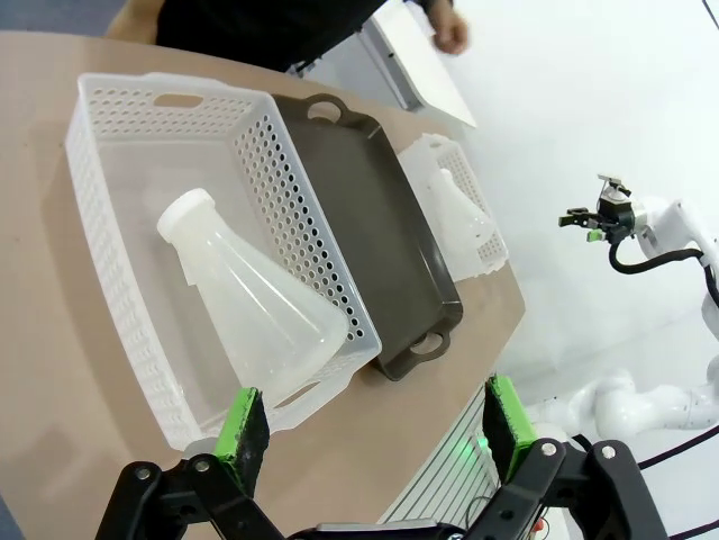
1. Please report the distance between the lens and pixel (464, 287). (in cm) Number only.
80.9
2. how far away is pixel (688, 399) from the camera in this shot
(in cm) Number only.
67.7
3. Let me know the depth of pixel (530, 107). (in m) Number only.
1.536
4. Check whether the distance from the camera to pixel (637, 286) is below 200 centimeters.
Yes
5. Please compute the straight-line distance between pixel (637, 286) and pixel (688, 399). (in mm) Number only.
916
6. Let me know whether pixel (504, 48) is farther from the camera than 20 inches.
Yes
